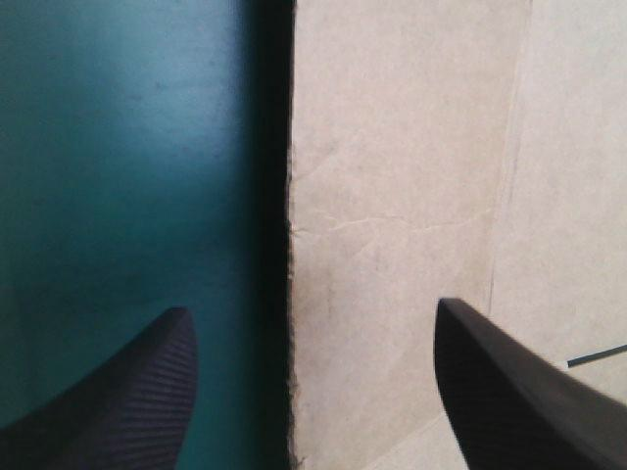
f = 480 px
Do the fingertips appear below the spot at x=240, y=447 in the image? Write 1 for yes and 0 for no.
0.

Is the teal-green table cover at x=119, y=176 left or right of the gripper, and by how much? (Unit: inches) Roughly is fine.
For the fingers to line up with the teal-green table cover at x=119, y=176, the hand should shift 2 inches left.

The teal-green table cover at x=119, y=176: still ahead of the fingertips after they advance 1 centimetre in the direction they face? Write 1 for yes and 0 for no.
1

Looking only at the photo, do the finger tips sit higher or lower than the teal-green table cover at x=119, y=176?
In the photo, the finger tips appear lower than the teal-green table cover at x=119, y=176.

